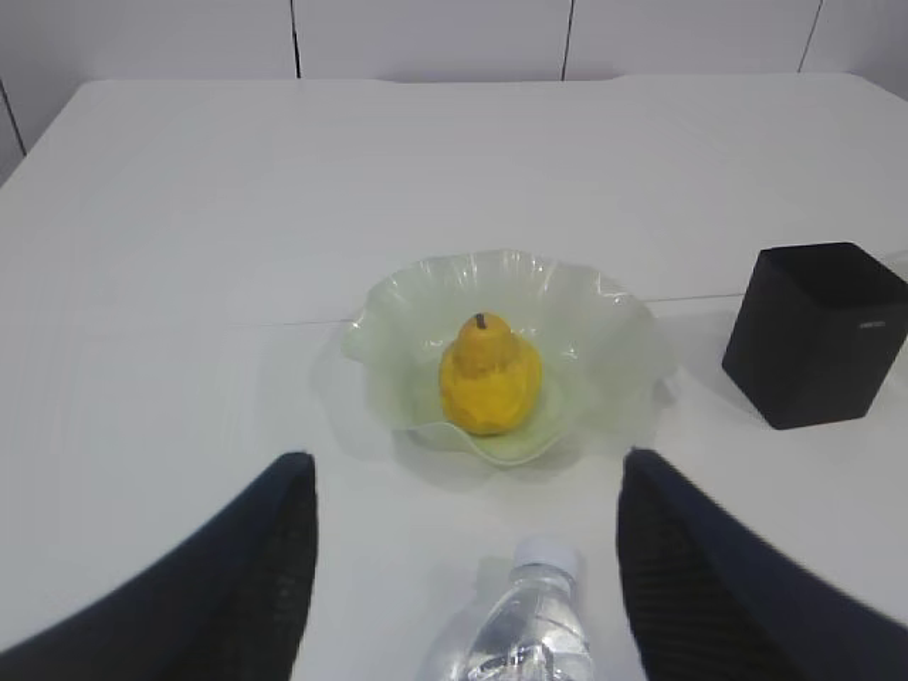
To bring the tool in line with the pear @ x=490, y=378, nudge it right.
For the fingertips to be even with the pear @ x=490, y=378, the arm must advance 29 centimetres.
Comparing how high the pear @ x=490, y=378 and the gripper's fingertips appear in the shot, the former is higher.
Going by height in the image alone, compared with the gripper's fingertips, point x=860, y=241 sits higher.
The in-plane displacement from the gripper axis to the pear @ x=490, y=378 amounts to 2 centimetres right and 12 centimetres down.
